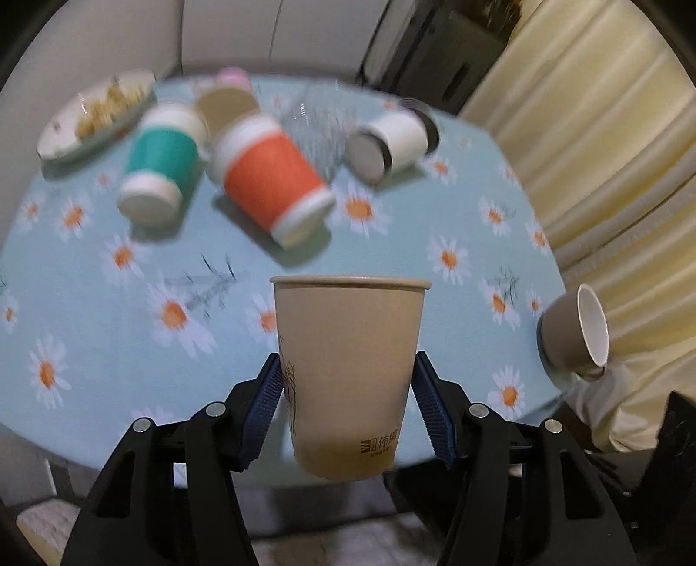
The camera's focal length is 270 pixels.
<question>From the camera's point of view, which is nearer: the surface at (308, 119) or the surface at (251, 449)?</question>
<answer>The surface at (251, 449)</answer>
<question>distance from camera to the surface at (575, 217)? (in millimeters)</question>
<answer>601 mm</answer>
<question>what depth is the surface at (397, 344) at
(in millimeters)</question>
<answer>92 mm</answer>
